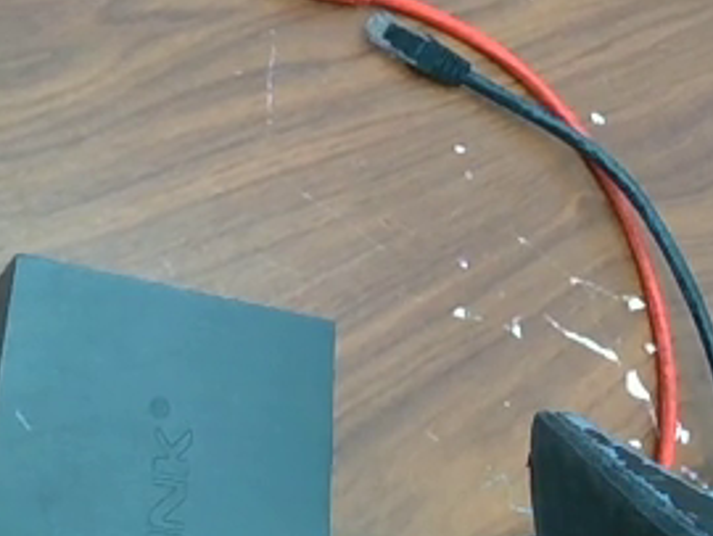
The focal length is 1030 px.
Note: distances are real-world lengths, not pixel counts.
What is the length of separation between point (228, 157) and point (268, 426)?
10.0cm

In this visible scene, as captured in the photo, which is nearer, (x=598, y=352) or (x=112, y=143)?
(x=112, y=143)

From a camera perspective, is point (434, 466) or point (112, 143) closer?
point (112, 143)

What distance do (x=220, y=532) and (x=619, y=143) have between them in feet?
0.86

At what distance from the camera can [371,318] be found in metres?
0.35

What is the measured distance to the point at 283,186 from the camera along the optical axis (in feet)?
1.16

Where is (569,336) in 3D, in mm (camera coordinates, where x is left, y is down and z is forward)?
(-80, 26, 399)

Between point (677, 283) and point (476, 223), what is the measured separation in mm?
102

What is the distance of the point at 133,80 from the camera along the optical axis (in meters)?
0.34

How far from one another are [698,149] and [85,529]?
1.108 feet

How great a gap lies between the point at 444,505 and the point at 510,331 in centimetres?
7.4

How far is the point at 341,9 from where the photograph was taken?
395 millimetres

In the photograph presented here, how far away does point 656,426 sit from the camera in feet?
1.34

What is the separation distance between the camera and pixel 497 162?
41.0cm

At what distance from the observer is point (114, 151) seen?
0.33 m

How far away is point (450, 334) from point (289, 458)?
9.8 centimetres

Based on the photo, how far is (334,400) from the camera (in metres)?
0.34

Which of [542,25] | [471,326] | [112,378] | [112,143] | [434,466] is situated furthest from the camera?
[542,25]

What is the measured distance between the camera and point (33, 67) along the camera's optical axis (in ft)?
1.05

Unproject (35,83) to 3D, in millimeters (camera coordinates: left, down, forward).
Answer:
(101, -58, 318)

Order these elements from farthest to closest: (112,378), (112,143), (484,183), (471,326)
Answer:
(484,183), (471,326), (112,143), (112,378)

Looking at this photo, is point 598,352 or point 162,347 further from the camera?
point 598,352

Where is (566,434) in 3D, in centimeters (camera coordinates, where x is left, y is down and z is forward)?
(-2.7, 2.1, 13.4)
